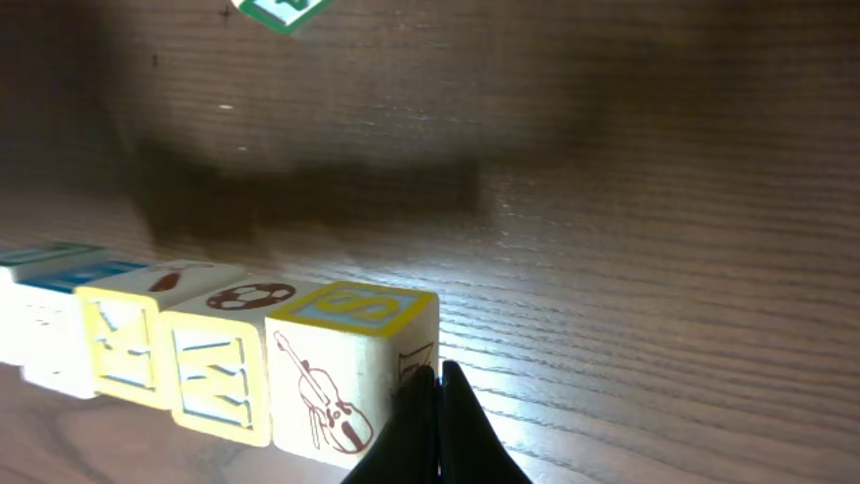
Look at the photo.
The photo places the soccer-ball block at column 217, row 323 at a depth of 3.8 inches.
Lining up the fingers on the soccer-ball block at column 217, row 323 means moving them 1.8 inches to the left and 0.5 inches up.
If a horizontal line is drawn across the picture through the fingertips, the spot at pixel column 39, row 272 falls above it.
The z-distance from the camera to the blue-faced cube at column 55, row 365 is 5.0 inches.
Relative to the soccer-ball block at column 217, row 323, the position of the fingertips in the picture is lower.
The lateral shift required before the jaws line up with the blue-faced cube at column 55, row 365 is 4.2 inches to the left.
